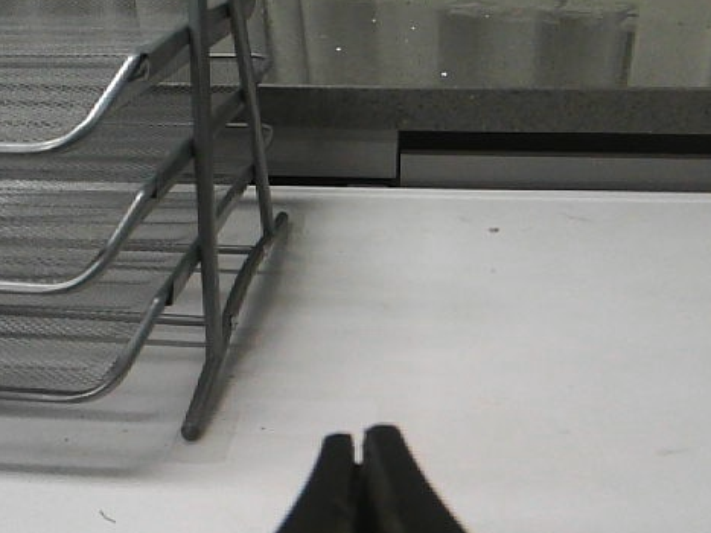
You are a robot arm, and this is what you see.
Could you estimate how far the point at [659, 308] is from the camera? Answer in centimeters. about 50.4 centimeters
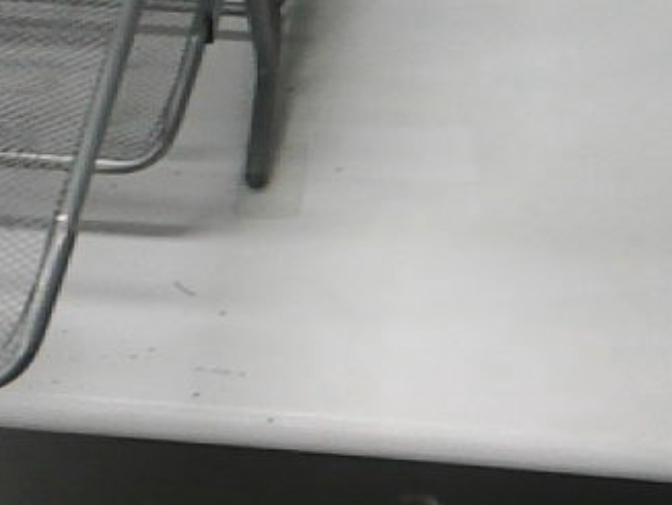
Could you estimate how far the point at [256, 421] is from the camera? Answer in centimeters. about 39.7 centimeters
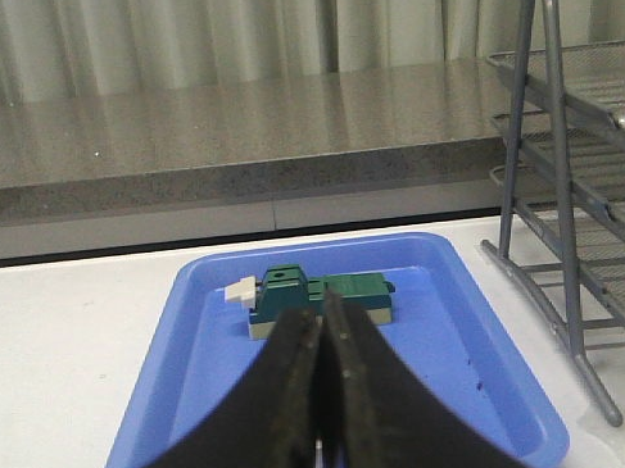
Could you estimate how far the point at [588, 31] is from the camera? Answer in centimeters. about 119.8 centimeters
